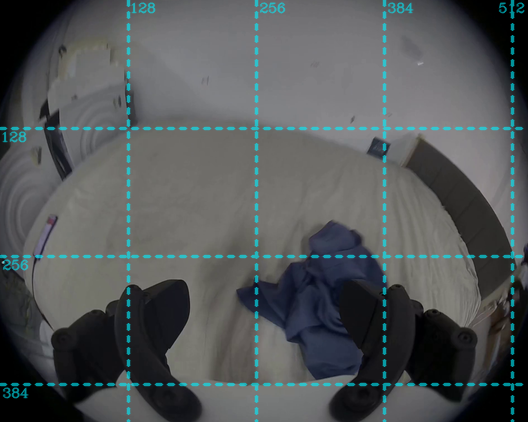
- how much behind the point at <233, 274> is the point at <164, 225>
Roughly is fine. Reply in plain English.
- The camera's distance to the point at <164, 225> is greater than its distance to the point at <233, 274> by 0.04 m.
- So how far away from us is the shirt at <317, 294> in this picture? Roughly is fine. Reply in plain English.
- From the lens, the shirt at <317, 294> is about 0.18 m away.
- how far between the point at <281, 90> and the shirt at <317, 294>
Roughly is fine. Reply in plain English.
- The 3D distance between the point at <281, 90> and the shirt at <317, 294> comes to 1.02 m.
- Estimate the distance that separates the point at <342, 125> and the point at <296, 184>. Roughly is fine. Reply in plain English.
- The vector from the point at <342, 125> to the point at <296, 184> has a length of 0.80 m.
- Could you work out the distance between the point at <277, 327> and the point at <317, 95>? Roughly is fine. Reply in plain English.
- distance from the point at <277, 327> to the point at <317, 95> is roughly 1.10 m
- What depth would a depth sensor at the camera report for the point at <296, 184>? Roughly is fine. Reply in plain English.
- From where the picture was taken, the point at <296, 184> is about 0.44 m away.
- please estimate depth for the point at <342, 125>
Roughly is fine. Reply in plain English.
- The camera sees the point at <342, 125> at a depth of 0.88 m.
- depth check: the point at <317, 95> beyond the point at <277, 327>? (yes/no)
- Yes.
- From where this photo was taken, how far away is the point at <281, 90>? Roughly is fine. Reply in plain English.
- The distance from the camera to the point at <281, 90> is 0.77 m.
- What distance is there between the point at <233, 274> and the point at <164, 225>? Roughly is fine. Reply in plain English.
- The direct distance between the point at <233, 274> and the point at <164, 225> works out to 0.17 m.
